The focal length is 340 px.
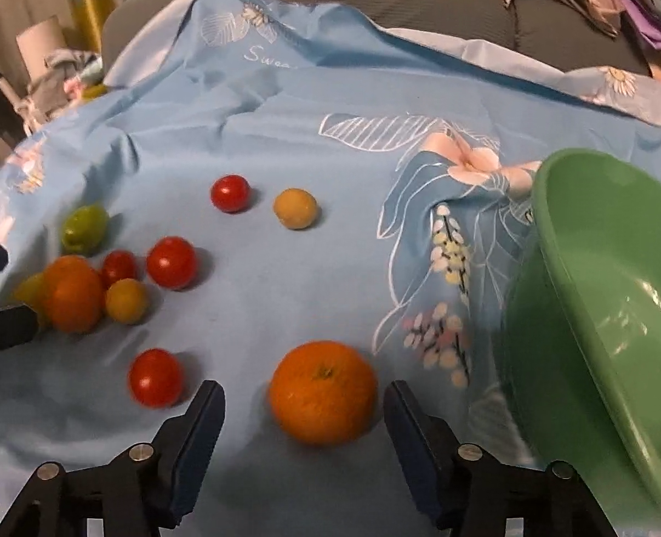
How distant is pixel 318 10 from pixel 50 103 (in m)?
0.58

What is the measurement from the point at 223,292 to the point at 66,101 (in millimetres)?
717

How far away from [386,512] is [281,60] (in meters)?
0.56

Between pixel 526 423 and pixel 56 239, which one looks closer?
pixel 526 423

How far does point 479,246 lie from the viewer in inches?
7.05

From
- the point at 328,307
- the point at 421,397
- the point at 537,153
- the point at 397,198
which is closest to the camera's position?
the point at 421,397

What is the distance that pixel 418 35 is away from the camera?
1.302ft

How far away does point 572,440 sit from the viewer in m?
0.09

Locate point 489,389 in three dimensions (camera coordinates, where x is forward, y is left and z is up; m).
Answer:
(0.140, -0.077, -0.055)

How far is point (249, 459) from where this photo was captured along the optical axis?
123mm

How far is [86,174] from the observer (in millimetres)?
228

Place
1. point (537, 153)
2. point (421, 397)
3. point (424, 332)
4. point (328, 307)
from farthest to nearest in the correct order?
point (537, 153)
point (328, 307)
point (424, 332)
point (421, 397)

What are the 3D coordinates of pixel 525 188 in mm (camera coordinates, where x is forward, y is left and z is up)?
(200, -134, 57)

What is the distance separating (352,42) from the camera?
1.366 feet

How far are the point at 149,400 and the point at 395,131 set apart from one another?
0.788ft

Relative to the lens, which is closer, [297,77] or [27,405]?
[27,405]

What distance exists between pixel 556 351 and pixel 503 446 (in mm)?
60

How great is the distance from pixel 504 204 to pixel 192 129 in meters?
0.26

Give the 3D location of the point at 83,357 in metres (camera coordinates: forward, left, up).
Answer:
(0.154, 0.145, -0.050)

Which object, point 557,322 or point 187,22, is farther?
point 187,22

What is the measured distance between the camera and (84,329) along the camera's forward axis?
15.4cm

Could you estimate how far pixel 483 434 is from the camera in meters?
0.13

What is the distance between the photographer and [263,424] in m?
0.14
